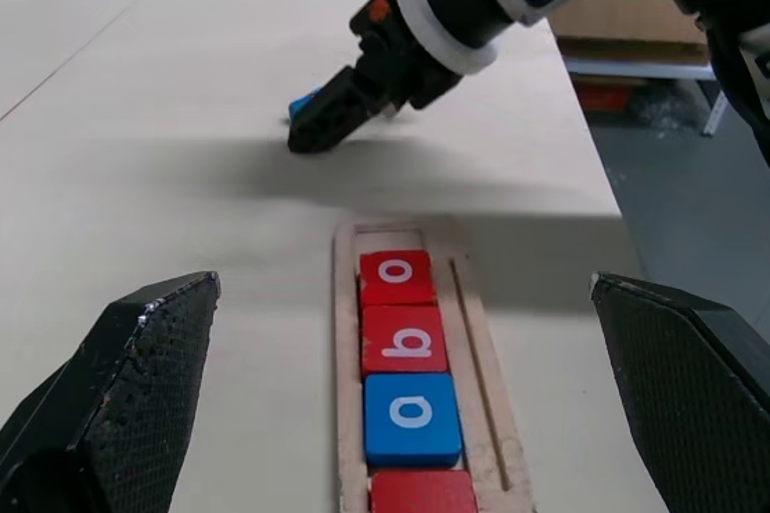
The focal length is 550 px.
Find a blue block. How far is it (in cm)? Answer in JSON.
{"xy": [413, 423], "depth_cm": 18.1}
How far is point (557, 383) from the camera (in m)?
0.202
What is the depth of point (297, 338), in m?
0.222
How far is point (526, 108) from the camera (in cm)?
36.4
